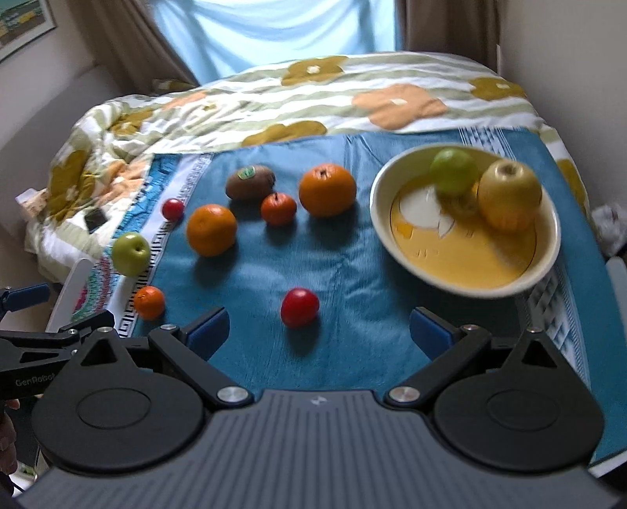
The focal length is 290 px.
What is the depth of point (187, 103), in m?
1.081
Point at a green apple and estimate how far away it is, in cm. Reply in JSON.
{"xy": [131, 253], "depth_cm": 29.7}
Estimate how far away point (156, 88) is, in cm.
144.5
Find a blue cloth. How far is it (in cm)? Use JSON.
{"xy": [353, 274], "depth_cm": 26.9}
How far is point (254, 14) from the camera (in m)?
1.208
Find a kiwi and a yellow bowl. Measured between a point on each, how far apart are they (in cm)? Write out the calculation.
Kiwi: at (251, 182), depth ≈ 34.2 cm
Yellow bowl: at (546, 251), depth ≈ 21.5 cm
Offset across the image ≈ 30.9 cm
Depth offset = 34.2 - 21.5 = 12.7 cm
Total distance = √(offset across the image² + depth offset²) = √(30.9² + 12.7²) = 33.4 cm
